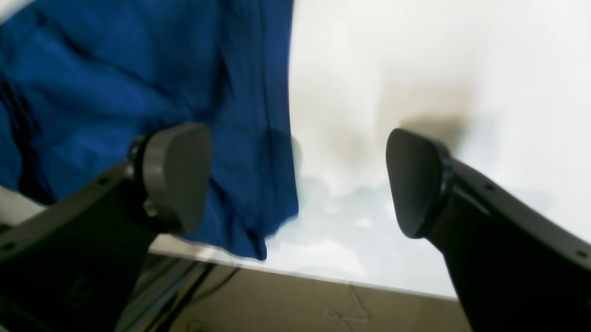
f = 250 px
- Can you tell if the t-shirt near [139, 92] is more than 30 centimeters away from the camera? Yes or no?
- no
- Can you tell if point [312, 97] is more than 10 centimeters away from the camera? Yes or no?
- yes
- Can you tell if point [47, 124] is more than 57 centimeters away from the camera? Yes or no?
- no
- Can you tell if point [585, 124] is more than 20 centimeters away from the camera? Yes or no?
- no
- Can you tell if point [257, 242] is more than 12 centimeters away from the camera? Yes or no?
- yes
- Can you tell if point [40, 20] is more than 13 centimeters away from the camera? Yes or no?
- yes
